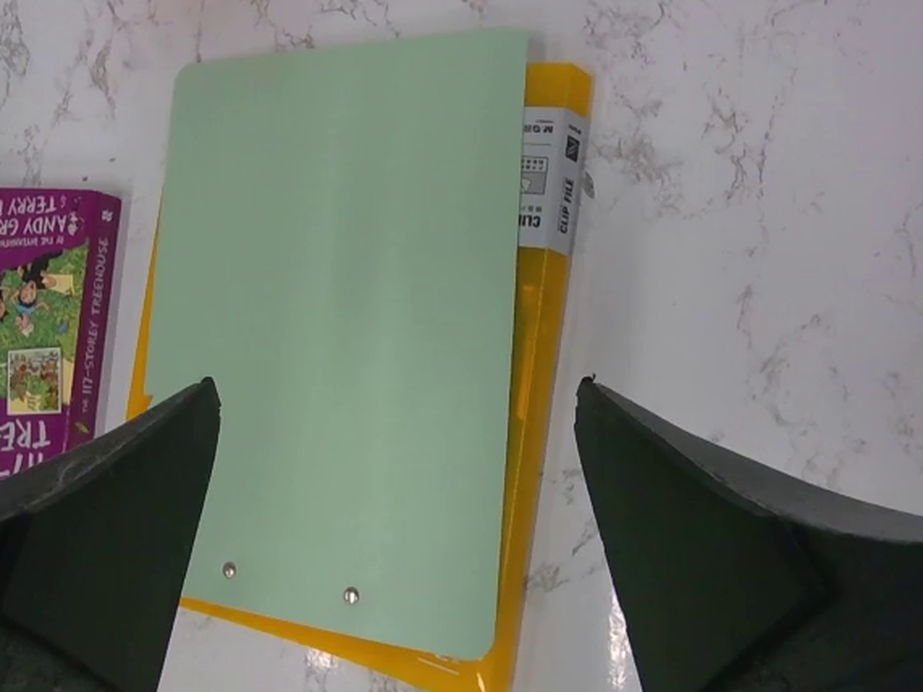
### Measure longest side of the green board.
Approximately 0.308 m.

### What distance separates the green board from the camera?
Approximately 0.339 m.

